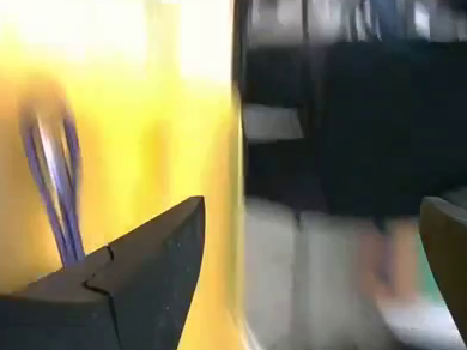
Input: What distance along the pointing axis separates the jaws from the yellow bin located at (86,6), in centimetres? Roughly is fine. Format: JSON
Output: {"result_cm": 14}
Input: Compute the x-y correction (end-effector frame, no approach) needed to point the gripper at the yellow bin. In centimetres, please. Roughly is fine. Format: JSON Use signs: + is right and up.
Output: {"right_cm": -12, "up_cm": 6}
